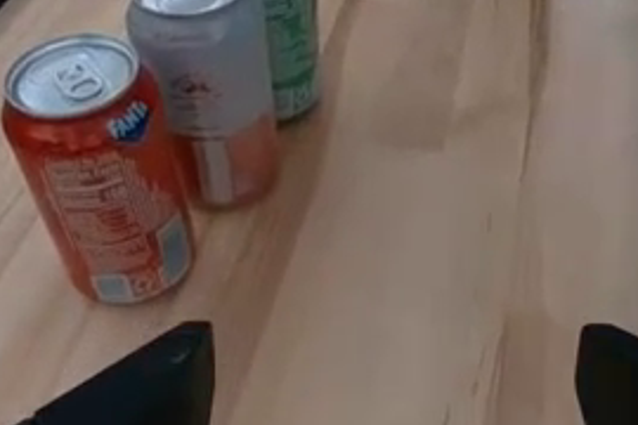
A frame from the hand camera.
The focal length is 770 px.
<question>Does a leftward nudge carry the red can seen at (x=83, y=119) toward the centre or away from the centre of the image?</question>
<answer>Away from the centre.</answer>
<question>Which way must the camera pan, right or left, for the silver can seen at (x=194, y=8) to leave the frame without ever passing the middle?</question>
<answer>Right.</answer>
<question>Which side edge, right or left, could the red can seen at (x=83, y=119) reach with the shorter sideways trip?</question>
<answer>Left.</answer>
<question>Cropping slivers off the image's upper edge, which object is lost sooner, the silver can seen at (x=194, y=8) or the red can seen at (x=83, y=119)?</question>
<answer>The silver can.</answer>
